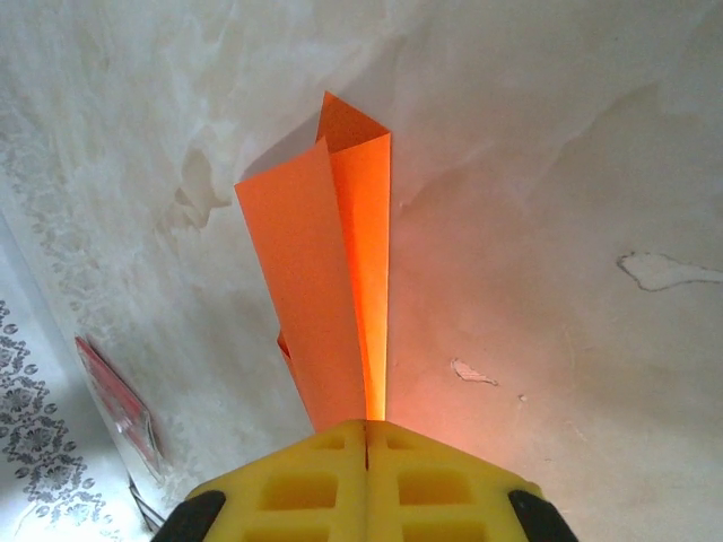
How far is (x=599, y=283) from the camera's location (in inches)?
3.34

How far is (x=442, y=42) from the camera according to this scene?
0.089 metres

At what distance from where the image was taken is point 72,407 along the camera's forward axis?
2.001ft

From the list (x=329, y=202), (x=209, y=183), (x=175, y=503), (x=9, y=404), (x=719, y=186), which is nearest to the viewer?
(x=719, y=186)

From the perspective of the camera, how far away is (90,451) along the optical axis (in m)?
0.618

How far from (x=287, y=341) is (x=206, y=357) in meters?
0.098

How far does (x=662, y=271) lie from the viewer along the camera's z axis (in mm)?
77

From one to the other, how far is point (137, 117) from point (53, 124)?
0.132 metres

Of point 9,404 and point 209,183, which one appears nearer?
point 209,183

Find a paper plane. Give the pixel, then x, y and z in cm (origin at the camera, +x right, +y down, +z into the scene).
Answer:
(339,260), at (-0.6, -0.4, 12.2)

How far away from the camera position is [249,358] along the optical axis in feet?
0.670

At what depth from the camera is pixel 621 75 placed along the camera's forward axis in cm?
7.0

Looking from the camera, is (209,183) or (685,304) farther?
(209,183)

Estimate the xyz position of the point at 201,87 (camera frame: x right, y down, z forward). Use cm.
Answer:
(-5.5, -6.5, 15.2)

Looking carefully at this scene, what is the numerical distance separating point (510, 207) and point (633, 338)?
3.4cm

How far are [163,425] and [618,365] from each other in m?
0.370

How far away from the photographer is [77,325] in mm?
477

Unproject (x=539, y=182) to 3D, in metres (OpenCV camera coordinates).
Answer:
(0.034, -0.018, 0.086)
